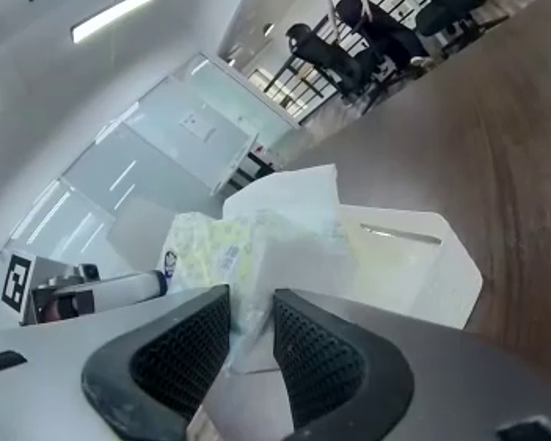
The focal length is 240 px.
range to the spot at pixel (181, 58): 3.06 meters
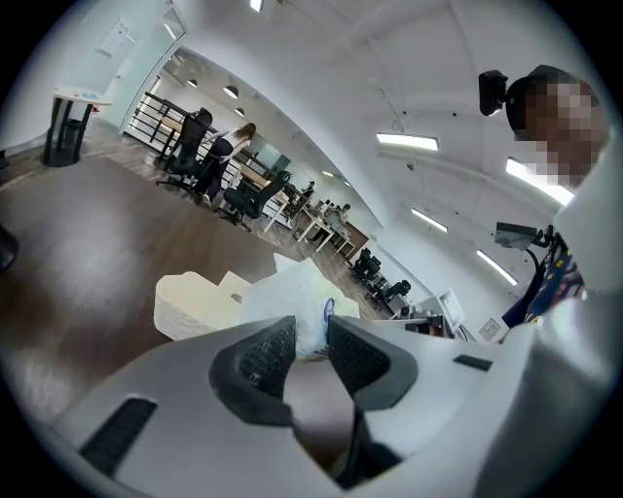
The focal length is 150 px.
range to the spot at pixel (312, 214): 3.90 meters
